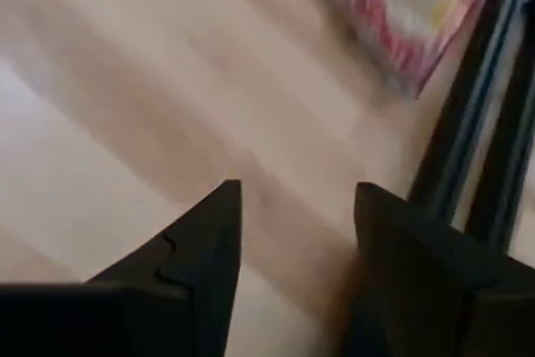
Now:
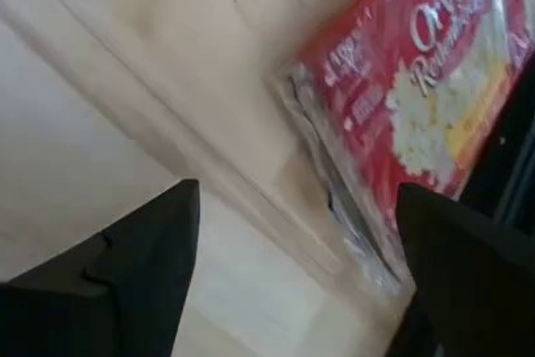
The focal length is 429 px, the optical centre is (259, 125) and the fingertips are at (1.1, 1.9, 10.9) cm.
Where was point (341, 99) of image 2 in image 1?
out of view
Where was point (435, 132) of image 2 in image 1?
[414, 14]
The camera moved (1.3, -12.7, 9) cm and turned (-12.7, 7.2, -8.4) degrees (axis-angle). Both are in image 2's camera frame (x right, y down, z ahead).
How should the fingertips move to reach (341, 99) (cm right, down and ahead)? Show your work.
Same point in image 1: out of view, so can't triangulate
Estimated depth ≈ 14.2 cm
Right of the camera = (x − centre x) × depth / focal length = (341 − 259) × 14.2 / 429 = 2.7 cm
Down from the camera = (y − centre y) × depth / focal length = (99 − 125) × 14.2 / 429 = -0.9 cm
From the fingertips = (right, down, depth) − fingertips = (2.7, -0.9, 14.2) − (1.1, 1.9, 10.9) = (1.6, -2.8, 3.3) cm
Between the fingers? no
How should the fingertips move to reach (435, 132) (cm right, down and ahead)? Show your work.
Same point in image 1: (414, 14)
Lens distortion: small
Corrected for the turn = (414, 14) rotated by (12.7, -7.2, 8.4) degrees = (387, -66)
Parallax in y = -66 − 132 = -198 px
Pixels from centre = -66 − 125 = -191 px
Depth = (focal length × move down − pixels from centre × move ahead) / parallax = (429 × (-12.7) − (-191) × 9) / (-198) = (-5448.3 − (-1719)) / (-198) = -3729.3 / (-198) = 18.8 cm
Right of the camera = (x − centre x) × depth / focal length = (435 − 259) × 18.8 / 429 = 7.7 cm
Down from the camera = (y − centre y) × depth / focal length = (132 − 125) × 18.8 / 429 = 0.3 cm
From the fingertips = (right, down, depth) − fingertips = (7.7, 0.3, 18.8) − (1.1, 1.9, 10.9) = (6.6, -1.6, 7.9) cm
Between the fingers? no
